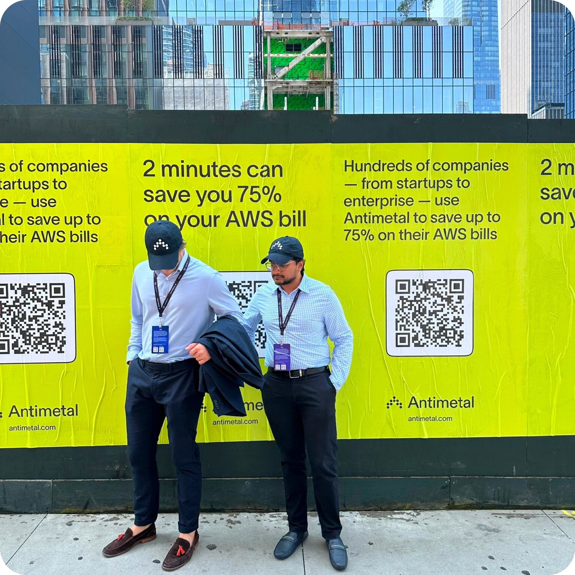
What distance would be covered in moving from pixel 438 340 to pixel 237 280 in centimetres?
161

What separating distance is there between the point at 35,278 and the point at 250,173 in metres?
1.79

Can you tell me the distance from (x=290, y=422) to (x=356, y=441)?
92cm

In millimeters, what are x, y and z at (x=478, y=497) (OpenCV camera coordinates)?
(1473, 1619, 3695)

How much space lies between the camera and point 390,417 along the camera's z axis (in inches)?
145

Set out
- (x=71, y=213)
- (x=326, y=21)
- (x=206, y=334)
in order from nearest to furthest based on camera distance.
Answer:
1. (x=206, y=334)
2. (x=71, y=213)
3. (x=326, y=21)

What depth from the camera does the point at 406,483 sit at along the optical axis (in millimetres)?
3693

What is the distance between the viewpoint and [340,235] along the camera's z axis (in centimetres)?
364

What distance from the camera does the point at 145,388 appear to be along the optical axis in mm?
2977

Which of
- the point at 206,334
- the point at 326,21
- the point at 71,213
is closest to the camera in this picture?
the point at 206,334

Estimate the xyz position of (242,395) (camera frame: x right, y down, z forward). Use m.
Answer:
(-0.34, 0.82, 3.61)

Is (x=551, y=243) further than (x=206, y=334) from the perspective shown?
Yes

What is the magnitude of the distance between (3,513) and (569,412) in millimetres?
4389

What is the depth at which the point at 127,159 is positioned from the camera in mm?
3564

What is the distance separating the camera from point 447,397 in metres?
3.70

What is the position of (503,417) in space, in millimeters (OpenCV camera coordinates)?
(1669, 1009, 3709)

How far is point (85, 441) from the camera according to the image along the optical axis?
11.9ft

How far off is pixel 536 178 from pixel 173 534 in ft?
12.2

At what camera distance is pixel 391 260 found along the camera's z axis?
12.0 feet

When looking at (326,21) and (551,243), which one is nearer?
(551,243)

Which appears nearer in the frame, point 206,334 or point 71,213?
point 206,334

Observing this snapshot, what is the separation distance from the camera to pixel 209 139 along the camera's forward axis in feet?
11.8

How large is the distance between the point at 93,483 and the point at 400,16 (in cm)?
6767
